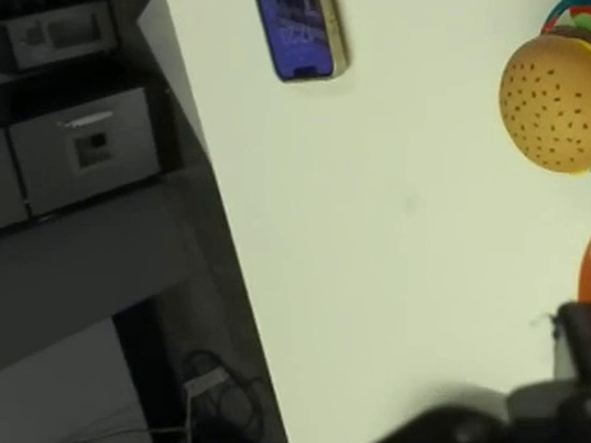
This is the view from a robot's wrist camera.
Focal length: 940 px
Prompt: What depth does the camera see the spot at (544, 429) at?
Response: About 12.4 cm

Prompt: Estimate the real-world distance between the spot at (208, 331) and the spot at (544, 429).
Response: About 284.0 cm

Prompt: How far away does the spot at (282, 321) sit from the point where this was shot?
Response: About 82.6 cm

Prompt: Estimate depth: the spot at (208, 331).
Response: About 293.3 cm

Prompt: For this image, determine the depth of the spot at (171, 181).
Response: About 275.1 cm

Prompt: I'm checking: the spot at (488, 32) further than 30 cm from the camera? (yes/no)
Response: Yes

